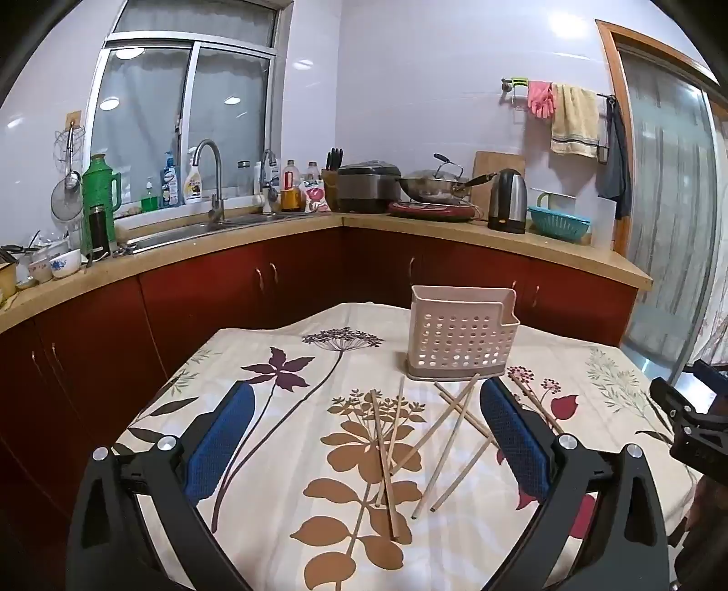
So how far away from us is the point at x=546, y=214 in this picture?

85.8 cm

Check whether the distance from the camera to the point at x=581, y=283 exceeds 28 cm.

Yep

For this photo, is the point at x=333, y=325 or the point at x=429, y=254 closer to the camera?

The point at x=333, y=325

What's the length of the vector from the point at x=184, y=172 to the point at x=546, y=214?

161.4 cm

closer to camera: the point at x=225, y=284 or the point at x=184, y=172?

The point at x=225, y=284

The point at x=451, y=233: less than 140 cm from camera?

Yep

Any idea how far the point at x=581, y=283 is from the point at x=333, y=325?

71.5 cm

